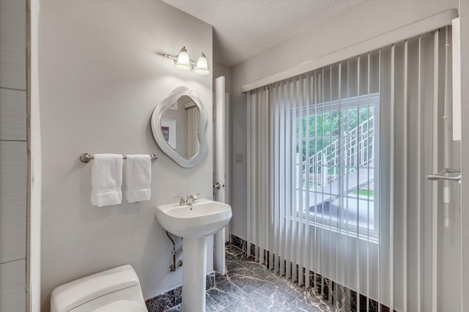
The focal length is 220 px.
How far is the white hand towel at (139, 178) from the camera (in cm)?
155.1
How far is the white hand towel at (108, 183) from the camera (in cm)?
140.6
